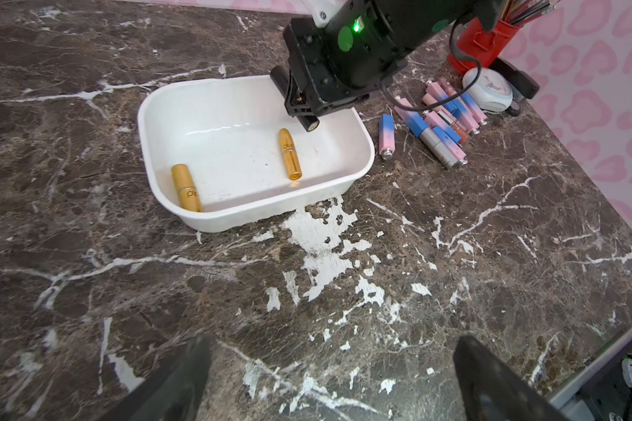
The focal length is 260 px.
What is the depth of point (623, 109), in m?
0.527
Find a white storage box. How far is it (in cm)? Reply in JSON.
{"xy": [209, 124], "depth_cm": 33.9}
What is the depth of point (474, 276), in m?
0.358
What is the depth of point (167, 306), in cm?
24.9
